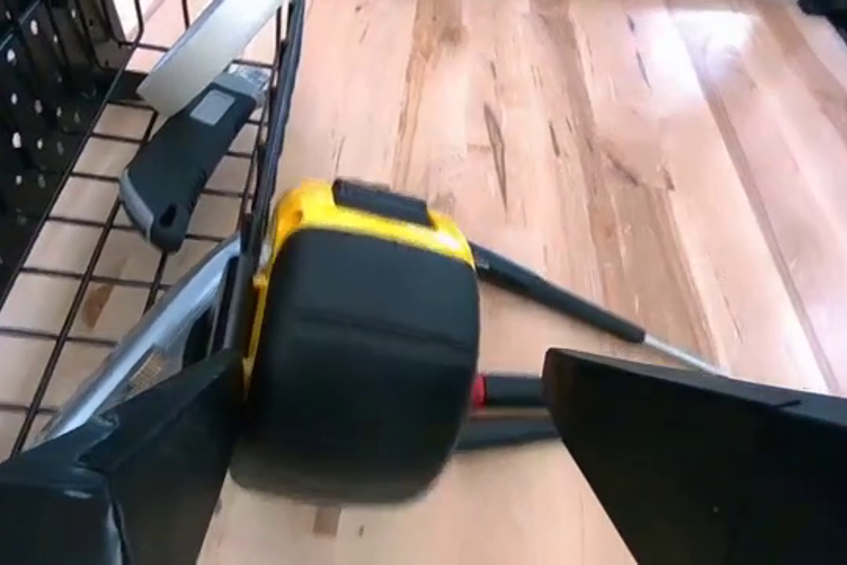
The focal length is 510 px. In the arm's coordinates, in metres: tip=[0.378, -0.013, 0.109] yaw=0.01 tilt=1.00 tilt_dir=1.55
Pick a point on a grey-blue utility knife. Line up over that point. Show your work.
Grey-blue utility knife: at (189, 149)
Going straight down, the gripper lands at: (402, 375)
Gap right in the image ≈ -0.088 m
Gap up in the image ≈ 0.151 m
Image right, in the arm's axes = (cos(yaw), sin(yaw)) = (cos(0.01), sin(0.01)) = (1.000, 0.010)
Image up, in the arm's axes = (-sin(yaw), cos(yaw)) = (-0.010, 1.000)
Move = gap right × image right + gap up × image up = -0.088 × (1.000, 0.010) + 0.151 × (-0.010, 1.000) = (-0.090, 0.150) m
New position = tip + move = (0.378, -0.013) + (-0.090, 0.150) = (0.288, 0.137) m
Distance to move = √((-0.090)² + 0.150²) = 0.175 m
Lined up before moving (within 0.02 m)? 0.175 ≥ 0.02, so no
